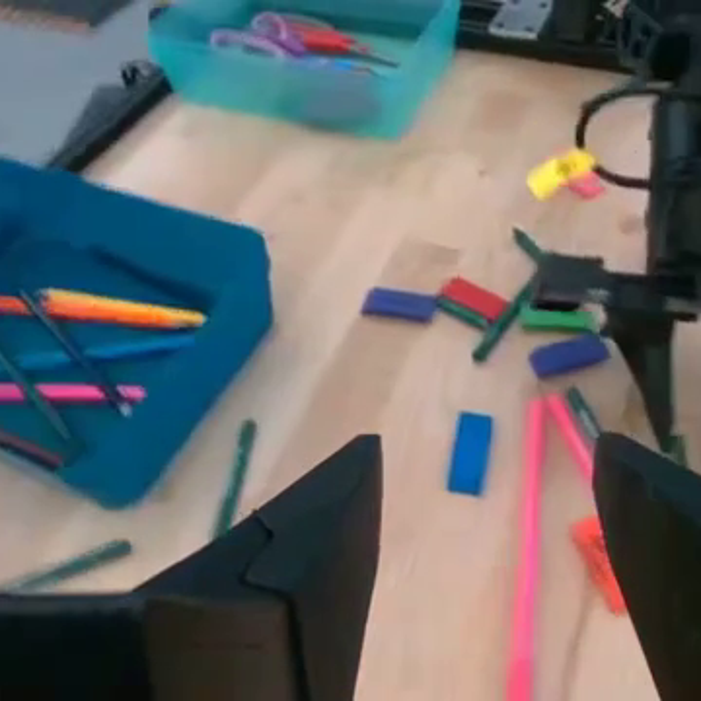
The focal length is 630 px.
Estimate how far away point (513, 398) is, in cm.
39.9
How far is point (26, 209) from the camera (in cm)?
48.4
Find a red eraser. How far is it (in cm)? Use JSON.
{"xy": [470, 298], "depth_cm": 44.1}
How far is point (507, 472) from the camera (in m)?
0.37
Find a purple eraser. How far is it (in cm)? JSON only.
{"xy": [396, 304], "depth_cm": 44.2}
